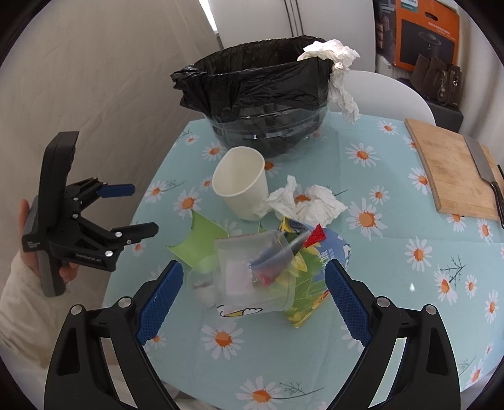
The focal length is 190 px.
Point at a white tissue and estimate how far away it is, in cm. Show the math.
Position in the image: (323, 208)
Endpoints: (269, 195), (346, 209)
Apparent size = √((346 − 269)² + (209 − 195)²) = 78 px
Real size ≈ 10.6 cm
Distance = focal length × real size ÷ apparent size = 190 × 10.6 ÷ 78 = 25.8 cm
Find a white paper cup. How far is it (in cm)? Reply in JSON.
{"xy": [238, 180], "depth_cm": 26.7}
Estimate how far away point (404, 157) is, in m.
0.282
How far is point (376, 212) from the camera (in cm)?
25.0
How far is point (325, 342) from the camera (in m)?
0.182
